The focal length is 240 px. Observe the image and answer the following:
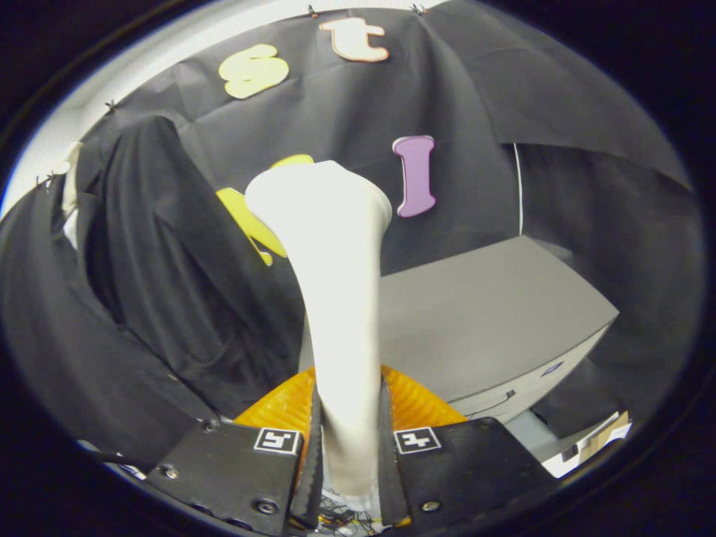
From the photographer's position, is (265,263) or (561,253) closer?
(265,263)

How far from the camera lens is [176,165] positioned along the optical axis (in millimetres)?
204

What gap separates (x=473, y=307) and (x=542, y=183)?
572 millimetres

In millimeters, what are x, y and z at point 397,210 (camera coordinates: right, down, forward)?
(125, -211, 752)

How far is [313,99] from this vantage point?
509mm

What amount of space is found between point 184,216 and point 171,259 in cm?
6.1

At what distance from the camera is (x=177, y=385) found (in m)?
0.305

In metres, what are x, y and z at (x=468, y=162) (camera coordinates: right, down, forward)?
(0.356, -0.396, 0.661)

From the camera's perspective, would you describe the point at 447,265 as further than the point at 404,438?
Yes

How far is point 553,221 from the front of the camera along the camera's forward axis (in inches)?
23.22

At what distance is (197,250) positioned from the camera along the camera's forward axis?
0.236m

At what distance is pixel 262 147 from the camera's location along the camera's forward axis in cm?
56.0

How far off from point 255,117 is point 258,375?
2.331 feet

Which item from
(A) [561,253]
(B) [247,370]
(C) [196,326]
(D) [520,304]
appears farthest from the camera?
(A) [561,253]

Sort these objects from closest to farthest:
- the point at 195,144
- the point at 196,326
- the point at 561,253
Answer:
the point at 196,326
the point at 195,144
the point at 561,253

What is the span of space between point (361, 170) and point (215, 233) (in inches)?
20.35

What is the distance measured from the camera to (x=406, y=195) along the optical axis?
0.725 metres

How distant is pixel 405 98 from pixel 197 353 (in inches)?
33.35

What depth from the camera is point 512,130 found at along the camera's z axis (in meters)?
0.494

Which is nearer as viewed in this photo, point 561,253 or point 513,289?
point 513,289

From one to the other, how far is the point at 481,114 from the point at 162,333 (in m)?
0.992

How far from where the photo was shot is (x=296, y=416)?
82 mm

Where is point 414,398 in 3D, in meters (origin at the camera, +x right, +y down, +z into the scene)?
(0.026, 0.069, 0.096)
